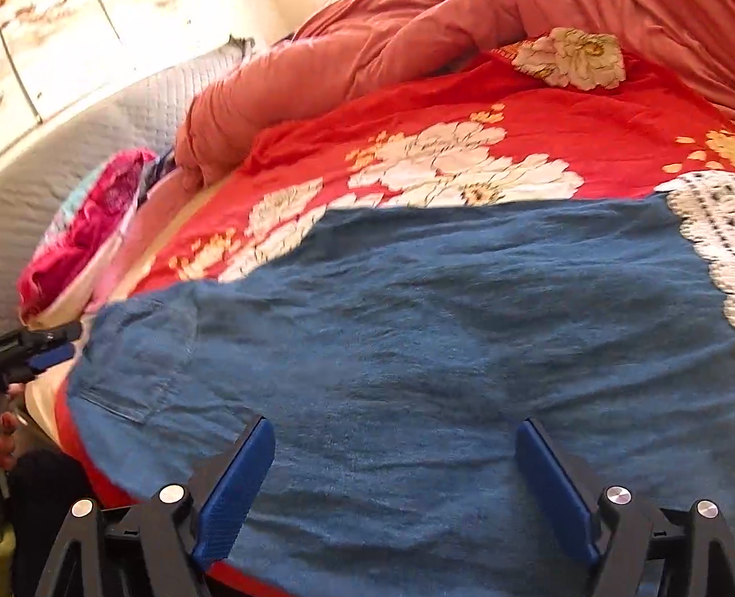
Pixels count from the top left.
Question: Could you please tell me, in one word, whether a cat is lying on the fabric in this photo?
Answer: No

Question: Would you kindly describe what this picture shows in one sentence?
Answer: A blue garment is spread out on a red floral cloth, with a bunched salmon-pink quilt behind it and black gripper fingers with blue pads in the foreground.

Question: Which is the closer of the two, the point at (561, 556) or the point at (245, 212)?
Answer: the point at (561, 556)

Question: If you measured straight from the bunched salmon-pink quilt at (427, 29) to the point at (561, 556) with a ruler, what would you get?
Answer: 64.2 cm

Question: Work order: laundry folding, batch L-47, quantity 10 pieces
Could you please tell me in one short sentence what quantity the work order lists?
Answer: The work order lists a quantity of 10 pieces.

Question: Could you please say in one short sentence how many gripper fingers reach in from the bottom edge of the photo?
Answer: Two gripper fingers reach in from the bottom edge.

